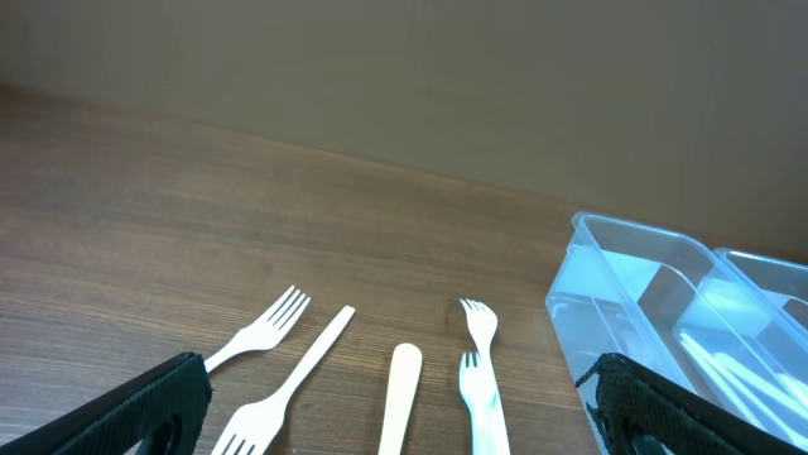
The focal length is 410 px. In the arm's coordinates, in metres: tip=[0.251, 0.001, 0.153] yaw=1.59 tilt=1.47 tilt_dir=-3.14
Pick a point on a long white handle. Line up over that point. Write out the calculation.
Long white handle: pixel (326, 339)
Going straight down, the gripper lands: below the picture
Offset right in the picture ≈ -0.023 m
Offset up in the picture ≈ 0.157 m
Picture right, in the arm's axes = (cos(yaw), sin(yaw)) = (cos(1.59), sin(1.59)) = (-0.019, 1.000)
Picture up, in the arm's axes = (-sin(yaw), cos(yaw)) = (-1.000, -0.019)
Move = offset right × picture right + offset up × picture up = -0.023 × (-0.019, 1.000) + 0.157 × (-1.000, -0.019) = (-0.157, -0.026) m
Target = tip + move = (0.251, 0.001) + (-0.157, -0.026) = (0.094, -0.025) m
Distance to move = √((-0.157)² + (-0.026)²) = 0.159 m
Already lined up (within 0.02 m)? 0.159 ≥ 0.02, so no
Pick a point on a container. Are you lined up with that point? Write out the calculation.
Container: pixel (652, 288)
Going straight down, the gripper lands: below the picture
Offset right in the picture ≈ 0.285 m
Offset up in the picture ≈ 0.256 m
Picture right, in the arm's axes = (cos(yaw), sin(yaw)) = (cos(1.59), sin(1.59)) = (-0.019, 1.000)
Picture up, in the arm's axes = (-sin(yaw), cos(yaw)) = (-1.000, -0.019)
Move = offset right × picture right + offset up × picture up = 0.285 × (-0.019, 1.000) + 0.256 × (-1.000, -0.019) = (-0.261, 0.280) m
Target = tip + move = (0.251, 0.001) + (-0.261, 0.280) = (-0.010, 0.281) m
Distance to move = √((-0.261)² + 0.280²) = 0.383 m
Lined up (within 0.02 m)? 0.383 ≥ 0.02, so no
